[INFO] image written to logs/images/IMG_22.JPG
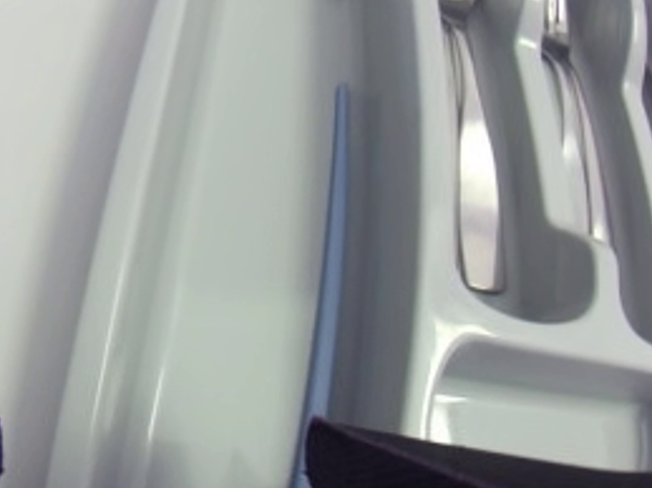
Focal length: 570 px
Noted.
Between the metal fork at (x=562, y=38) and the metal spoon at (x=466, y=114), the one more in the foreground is the metal spoon.
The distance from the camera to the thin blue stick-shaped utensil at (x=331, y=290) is 18.8 cm.
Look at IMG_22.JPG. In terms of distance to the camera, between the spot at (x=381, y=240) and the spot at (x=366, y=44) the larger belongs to the spot at (x=366, y=44).
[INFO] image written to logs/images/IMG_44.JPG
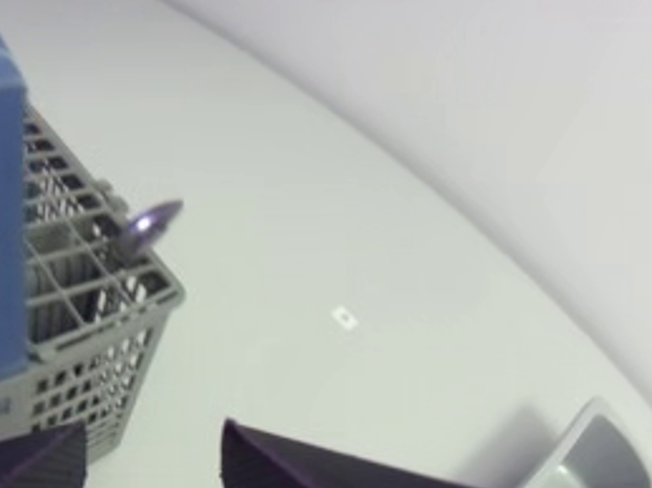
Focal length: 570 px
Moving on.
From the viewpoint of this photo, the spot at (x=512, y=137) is 57.5 cm away.
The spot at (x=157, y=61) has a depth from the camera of 61.6 cm.
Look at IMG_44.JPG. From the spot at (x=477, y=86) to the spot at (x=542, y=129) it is 8.2 cm.
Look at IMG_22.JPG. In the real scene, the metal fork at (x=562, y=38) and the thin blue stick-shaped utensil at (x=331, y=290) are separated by 20.2 cm, point to point.
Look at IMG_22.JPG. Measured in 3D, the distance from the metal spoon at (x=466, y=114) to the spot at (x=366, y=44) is 5.1 cm.
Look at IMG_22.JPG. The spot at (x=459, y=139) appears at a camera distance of 22.7 cm.
